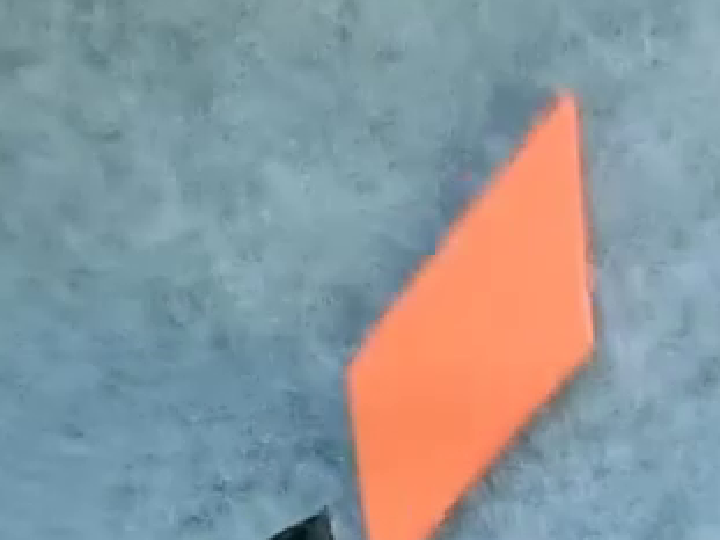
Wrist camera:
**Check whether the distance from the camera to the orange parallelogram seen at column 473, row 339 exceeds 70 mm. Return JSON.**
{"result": true}

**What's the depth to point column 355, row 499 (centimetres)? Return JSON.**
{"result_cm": 16.0}

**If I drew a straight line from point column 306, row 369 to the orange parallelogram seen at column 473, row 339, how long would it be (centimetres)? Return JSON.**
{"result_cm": 2.8}

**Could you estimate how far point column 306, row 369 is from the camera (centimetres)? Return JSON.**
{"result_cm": 15.8}

